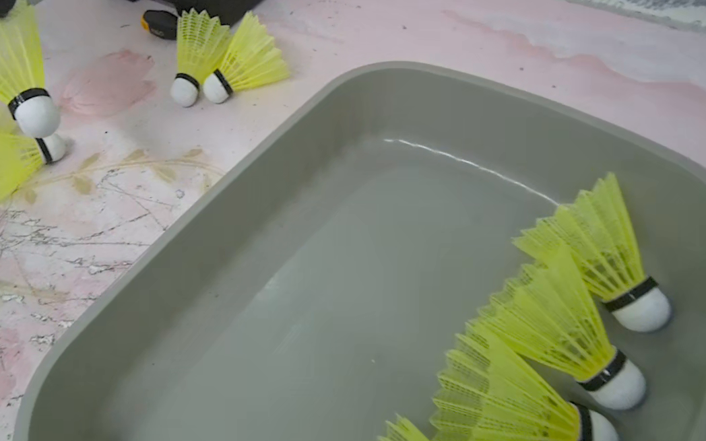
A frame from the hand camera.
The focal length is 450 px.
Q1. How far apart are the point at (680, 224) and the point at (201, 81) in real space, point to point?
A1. 37.1 centimeters.

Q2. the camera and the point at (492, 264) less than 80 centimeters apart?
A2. Yes.

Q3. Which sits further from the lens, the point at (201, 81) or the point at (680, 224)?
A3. The point at (201, 81).

